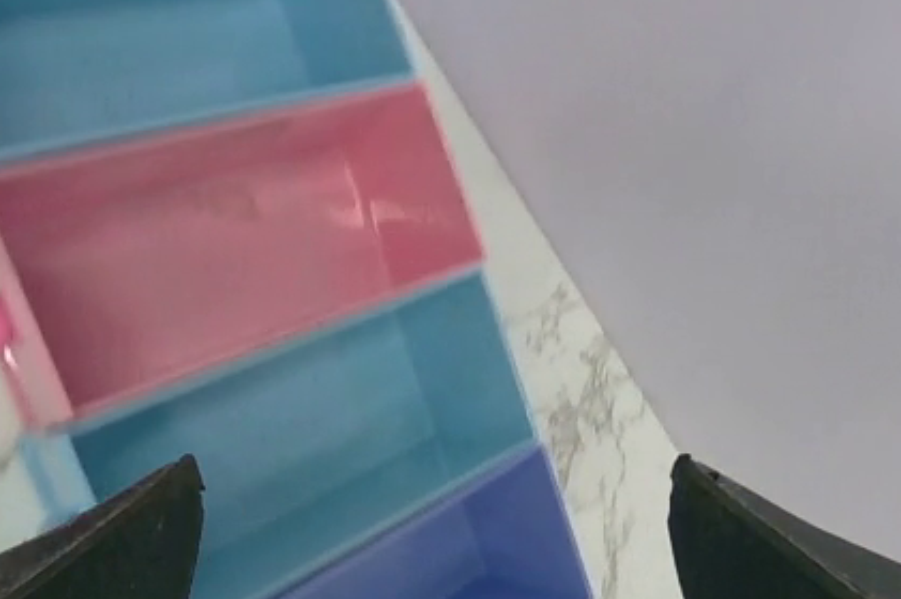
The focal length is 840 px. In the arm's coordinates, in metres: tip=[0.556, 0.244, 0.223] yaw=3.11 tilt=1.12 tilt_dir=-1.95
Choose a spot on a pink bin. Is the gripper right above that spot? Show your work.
Pink bin: at (131, 268)
Spot straight below the gripper: (123, 486)
Gap right in the picture ≈ -0.001 m
Gap up in the picture ≈ 0.083 m
Picture right, in the arm's axes = (cos(yaw), sin(yaw)) = (cos(3.11), sin(3.11)) = (-1.000, 0.032)
Picture up, in the arm's axes = (-sin(yaw), cos(yaw)) = (-0.032, -1.000)
Move = gap right × picture right + gap up × picture up = -0.001 × (-1.000, 0.032) + 0.083 × (-0.032, -1.000) = (-0.002, -0.083) m
Goal = tip + move = (0.556, 0.244) + (-0.002, -0.083) = (0.554, 0.161) m
Distance to move = √((-0.002)² + (-0.083)²) = 0.083 m
Lined up (within 0.02 m)? 0.083 ≥ 0.02, so no
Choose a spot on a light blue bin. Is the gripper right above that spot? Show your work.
Light blue bin: at (354, 428)
Spot straight below the gripper: (123, 486)
Gap right in the picture ≈ 0.097 m
Gap up in the picture ≈ 0.024 m
Picture right, in the arm's axes = (cos(yaw), sin(yaw)) = (cos(3.11), sin(3.11)) = (-1.000, 0.032)
Picture up, in the arm's axes = (-sin(yaw), cos(yaw)) = (-0.032, -1.000)
Move = gap right × picture right + gap up × picture up = 0.097 × (-1.000, 0.032) + 0.024 × (-0.032, -1.000) = (-0.098, -0.021) m
Goal = tip + move = (0.556, 0.244) + (-0.098, -0.021) = (0.458, 0.223) m
Distance to move = √((-0.098)² + (-0.021)²) = 0.100 m
Lined up (within 0.02 m)? 0.100 ≥ 0.02, so no
